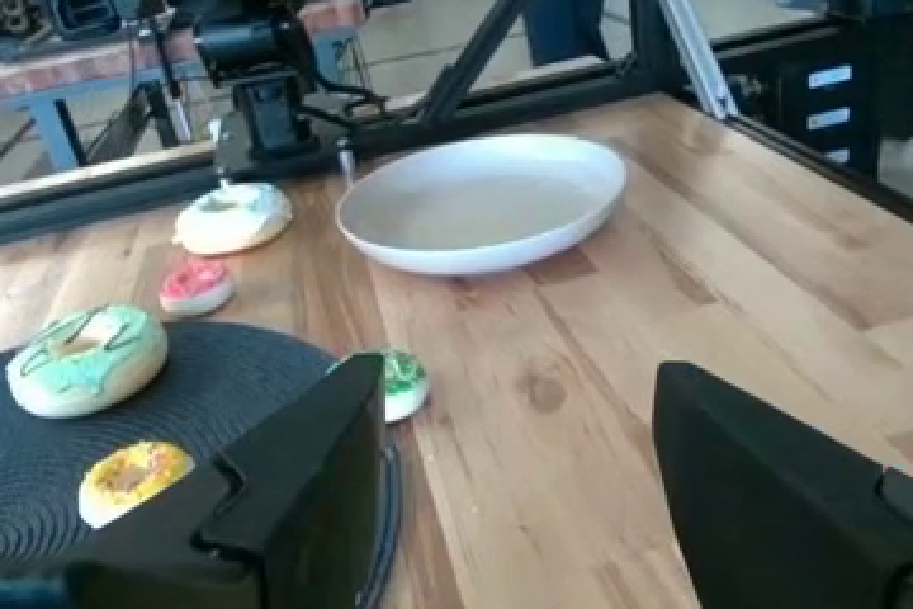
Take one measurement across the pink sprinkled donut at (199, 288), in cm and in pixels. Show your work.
Physical size ≈ 4.6 cm
Opposite edges: (163, 288), (232, 288)
Size in pixels = 232 − 163 = 69 px
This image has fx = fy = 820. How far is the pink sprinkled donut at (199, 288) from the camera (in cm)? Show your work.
Depth = focal length × physical size / size in pixels = 820 × 4.6 / 69 = 54.7 cm
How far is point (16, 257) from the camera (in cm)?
68.8
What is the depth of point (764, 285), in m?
0.449
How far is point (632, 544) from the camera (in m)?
0.302
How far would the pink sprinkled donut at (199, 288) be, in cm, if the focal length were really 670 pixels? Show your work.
Depth = focal length × physical size / size in pixels = 670 × 4.6 / 69 = 44.7 cm
